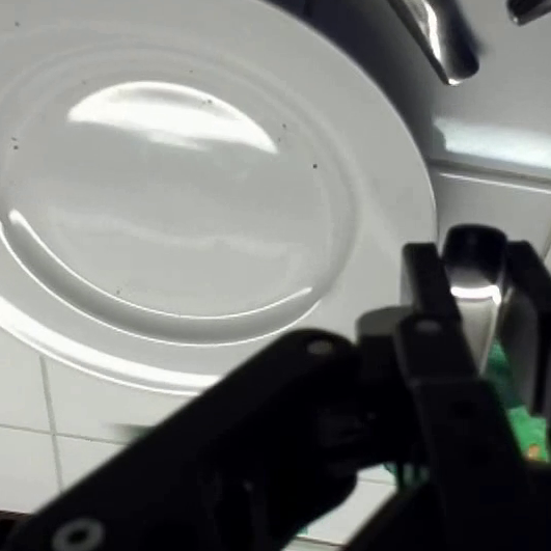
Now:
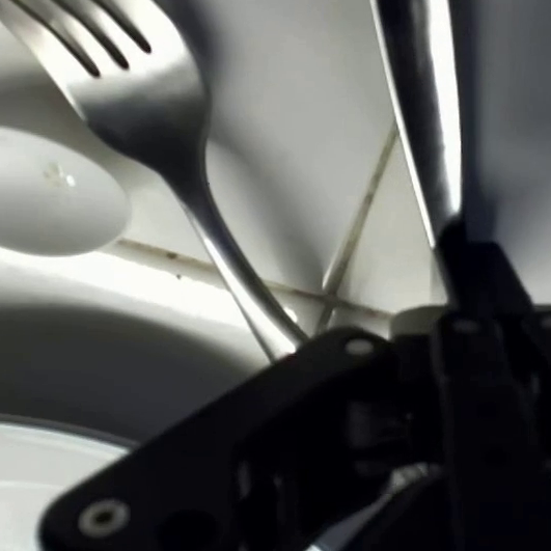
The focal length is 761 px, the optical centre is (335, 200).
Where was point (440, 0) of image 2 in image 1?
out of view
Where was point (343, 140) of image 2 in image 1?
out of view
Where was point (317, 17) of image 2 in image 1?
out of view
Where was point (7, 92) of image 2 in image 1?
out of view
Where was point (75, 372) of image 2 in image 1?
out of view
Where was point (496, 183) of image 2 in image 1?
out of view
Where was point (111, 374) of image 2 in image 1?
out of view
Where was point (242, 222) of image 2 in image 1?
out of view
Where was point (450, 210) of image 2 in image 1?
out of view
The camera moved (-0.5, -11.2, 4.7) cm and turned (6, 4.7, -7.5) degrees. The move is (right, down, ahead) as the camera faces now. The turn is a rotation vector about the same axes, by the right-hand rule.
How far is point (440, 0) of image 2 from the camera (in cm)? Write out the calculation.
In image 1: out of view, so can't triangulate
Depth ≈ 13.5 cm
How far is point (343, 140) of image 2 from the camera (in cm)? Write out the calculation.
In image 1: out of view, so can't triangulate
Depth ≈ 16.1 cm
